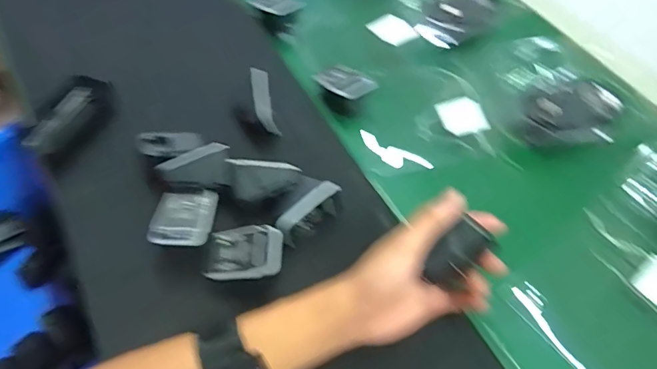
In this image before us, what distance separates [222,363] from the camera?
1.038 ft

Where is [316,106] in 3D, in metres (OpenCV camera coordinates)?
(-0.016, -0.099, 0.550)

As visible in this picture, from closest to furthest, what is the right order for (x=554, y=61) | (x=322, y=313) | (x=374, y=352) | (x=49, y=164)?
(x=322, y=313) < (x=374, y=352) < (x=49, y=164) < (x=554, y=61)

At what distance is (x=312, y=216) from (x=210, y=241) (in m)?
0.097

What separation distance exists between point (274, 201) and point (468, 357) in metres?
0.228

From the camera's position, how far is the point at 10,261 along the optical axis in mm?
681

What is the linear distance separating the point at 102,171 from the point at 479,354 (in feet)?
1.393

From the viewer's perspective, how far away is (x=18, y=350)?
603 mm

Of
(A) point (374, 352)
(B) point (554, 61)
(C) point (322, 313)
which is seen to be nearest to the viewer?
(C) point (322, 313)

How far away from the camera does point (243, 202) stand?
0.437 metres

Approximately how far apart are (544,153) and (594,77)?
0.384ft

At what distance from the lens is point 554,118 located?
509 millimetres

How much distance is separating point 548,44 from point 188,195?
46.7 centimetres

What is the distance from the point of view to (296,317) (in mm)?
344

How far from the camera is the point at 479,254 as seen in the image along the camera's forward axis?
36.5 cm

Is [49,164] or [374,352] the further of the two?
[49,164]

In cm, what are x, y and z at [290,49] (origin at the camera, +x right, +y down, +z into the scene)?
(-5.2, -18.1, 58.2)

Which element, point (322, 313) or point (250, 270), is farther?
point (250, 270)

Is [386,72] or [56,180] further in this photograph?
[386,72]

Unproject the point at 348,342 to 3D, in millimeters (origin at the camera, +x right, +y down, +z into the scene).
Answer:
(16, 128, 351)

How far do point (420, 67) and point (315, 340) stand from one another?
369mm

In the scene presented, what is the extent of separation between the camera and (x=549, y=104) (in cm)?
50.4

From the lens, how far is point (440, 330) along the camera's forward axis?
15.04 inches
